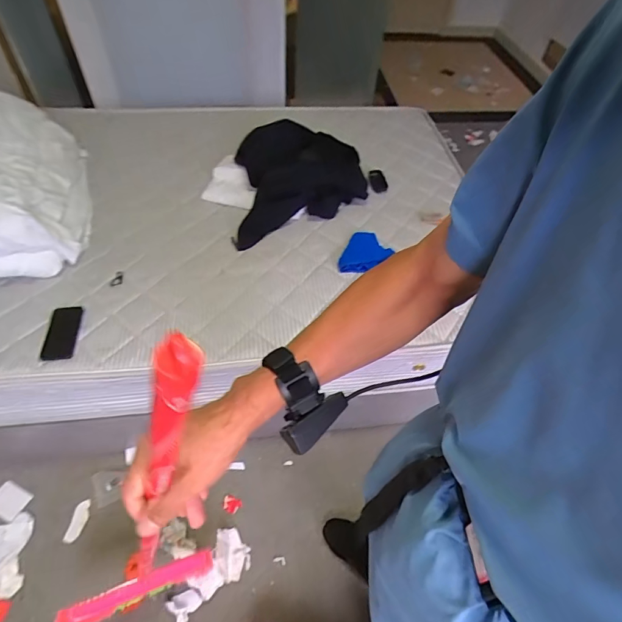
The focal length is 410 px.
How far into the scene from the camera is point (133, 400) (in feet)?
3.543

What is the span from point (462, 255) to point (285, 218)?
1.043 m

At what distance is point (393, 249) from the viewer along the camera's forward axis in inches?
50.53

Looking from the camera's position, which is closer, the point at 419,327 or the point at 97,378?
the point at 419,327

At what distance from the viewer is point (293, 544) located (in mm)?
1162

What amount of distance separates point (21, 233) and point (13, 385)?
40.9 cm

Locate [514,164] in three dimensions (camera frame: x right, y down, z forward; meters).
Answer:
(0.135, -0.097, 0.273)

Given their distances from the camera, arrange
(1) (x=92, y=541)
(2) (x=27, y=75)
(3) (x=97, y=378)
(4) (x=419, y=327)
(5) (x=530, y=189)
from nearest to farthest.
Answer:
(5) (x=530, y=189) → (4) (x=419, y=327) → (3) (x=97, y=378) → (1) (x=92, y=541) → (2) (x=27, y=75)

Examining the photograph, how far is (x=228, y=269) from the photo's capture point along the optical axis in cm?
123.6

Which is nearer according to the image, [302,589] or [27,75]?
[302,589]

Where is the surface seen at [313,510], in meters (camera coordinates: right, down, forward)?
(0.006, 0.594, 1.228)

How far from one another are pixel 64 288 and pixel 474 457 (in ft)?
3.980

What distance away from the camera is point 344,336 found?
0.386 metres

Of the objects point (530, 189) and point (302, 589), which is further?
point (302, 589)

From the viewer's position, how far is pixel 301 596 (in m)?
1.087

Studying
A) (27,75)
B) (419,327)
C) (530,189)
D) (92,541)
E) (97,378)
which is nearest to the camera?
(530,189)

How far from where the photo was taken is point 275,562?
1.125 m

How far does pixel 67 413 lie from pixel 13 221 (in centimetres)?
52.5

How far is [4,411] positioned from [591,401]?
1.262 meters

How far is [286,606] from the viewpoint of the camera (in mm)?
1073

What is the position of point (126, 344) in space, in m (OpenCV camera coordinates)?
(-0.471, 0.086, 1.051)

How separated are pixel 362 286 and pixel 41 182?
4.257 feet

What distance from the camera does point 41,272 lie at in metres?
1.184
